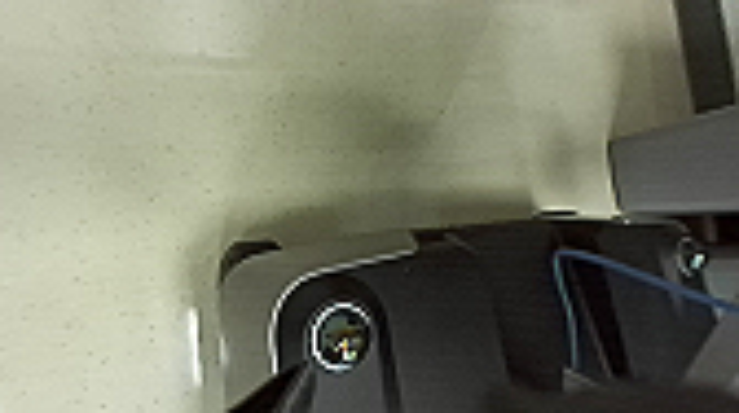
From the camera, how far is the spot at (450,120)? Measure in centimeters. Digits only.
78.5
From the camera, how far is the spot at (340,349)? Measure in centimeters. Digits only.
31.4
Camera-to-spot at (28,287) range? Measure in centimeters. Digits only.
47.5
What's farther from the viewpoint: the spot at (292,177) or the spot at (494,191)?
spot at (494,191)
